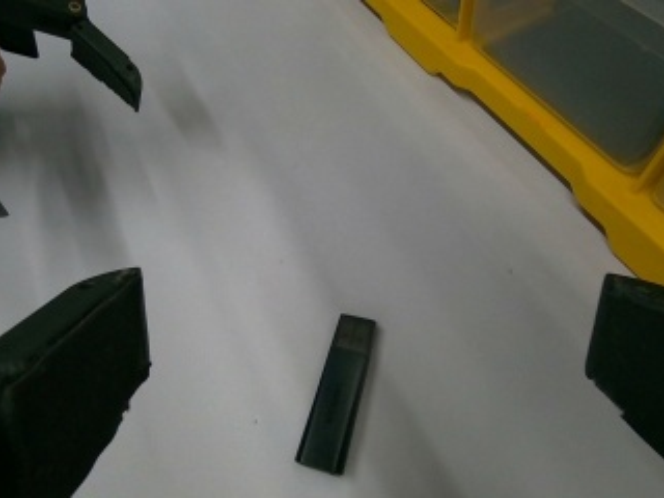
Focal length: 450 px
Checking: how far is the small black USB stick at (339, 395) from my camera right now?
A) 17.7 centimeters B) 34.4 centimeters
A
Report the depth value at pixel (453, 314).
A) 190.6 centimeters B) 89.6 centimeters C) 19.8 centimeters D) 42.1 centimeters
C
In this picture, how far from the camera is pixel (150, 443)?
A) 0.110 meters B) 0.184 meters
B
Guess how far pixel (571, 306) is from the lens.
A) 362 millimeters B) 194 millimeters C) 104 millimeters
B
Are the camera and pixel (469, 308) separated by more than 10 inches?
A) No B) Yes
A
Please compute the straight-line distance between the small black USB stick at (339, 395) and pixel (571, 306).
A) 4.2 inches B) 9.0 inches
A
